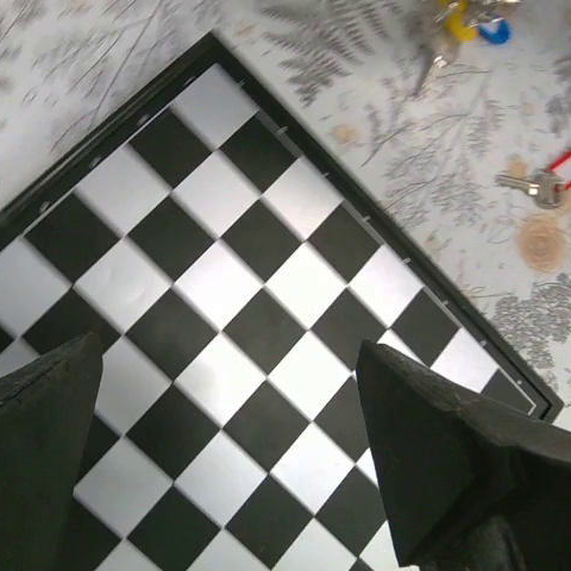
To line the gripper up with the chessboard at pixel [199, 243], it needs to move 0.017 m to the left.
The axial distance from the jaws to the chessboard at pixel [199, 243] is 0.115 m.
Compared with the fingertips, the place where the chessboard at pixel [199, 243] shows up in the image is higher.
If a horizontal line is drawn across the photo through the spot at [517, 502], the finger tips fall above it.
